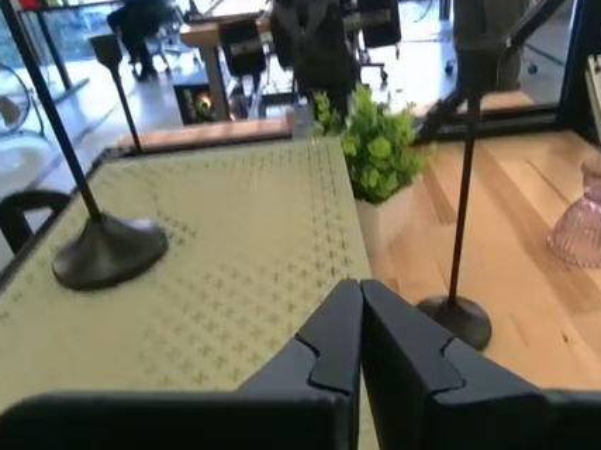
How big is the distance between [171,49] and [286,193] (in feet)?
13.325

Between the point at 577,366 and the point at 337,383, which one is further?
the point at 577,366

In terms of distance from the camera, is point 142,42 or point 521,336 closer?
point 521,336

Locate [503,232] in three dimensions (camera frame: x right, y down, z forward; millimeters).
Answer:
(225, 9, 497)

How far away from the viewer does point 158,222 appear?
1.079 feet

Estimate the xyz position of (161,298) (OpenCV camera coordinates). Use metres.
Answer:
(-0.078, 0.041, 0.258)

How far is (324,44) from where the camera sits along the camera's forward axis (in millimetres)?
464

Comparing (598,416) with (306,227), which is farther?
(306,227)

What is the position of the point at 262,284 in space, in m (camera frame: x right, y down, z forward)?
(-0.021, 0.033, 0.256)

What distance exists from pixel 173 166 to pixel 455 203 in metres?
0.339

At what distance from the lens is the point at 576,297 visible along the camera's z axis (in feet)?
1.321

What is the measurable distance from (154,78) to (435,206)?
4.119 metres

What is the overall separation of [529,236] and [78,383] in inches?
17.71

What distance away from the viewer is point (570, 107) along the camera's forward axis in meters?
0.669

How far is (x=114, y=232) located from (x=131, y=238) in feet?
0.034

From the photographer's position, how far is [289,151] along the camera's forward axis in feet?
1.329

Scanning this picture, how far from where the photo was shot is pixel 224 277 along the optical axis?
266mm

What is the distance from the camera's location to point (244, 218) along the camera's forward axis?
0.320 m

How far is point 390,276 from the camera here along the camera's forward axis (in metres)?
0.462

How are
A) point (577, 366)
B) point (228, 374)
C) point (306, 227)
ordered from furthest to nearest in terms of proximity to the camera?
point (577, 366), point (306, 227), point (228, 374)

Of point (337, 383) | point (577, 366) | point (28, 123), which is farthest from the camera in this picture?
point (28, 123)

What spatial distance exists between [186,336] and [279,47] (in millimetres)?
328

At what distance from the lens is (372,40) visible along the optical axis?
47.3 centimetres
